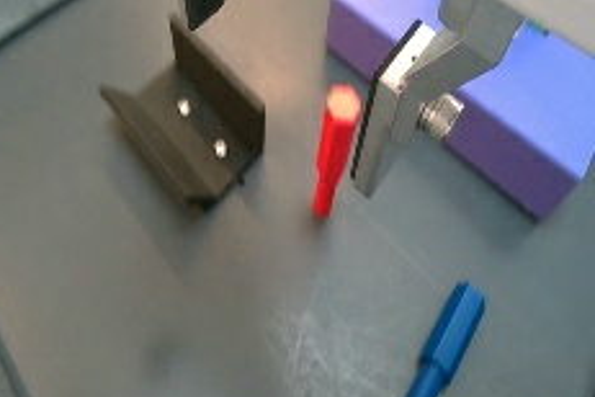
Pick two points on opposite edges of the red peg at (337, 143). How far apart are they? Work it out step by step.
Real size ≈ 10.1 cm
Edges: (325, 219), (347, 86)
Size in the image = √((347 - 325)² + (219 - 86)²) = 135 px
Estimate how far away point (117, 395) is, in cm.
27.5
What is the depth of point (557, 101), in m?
0.321
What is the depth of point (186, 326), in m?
0.297
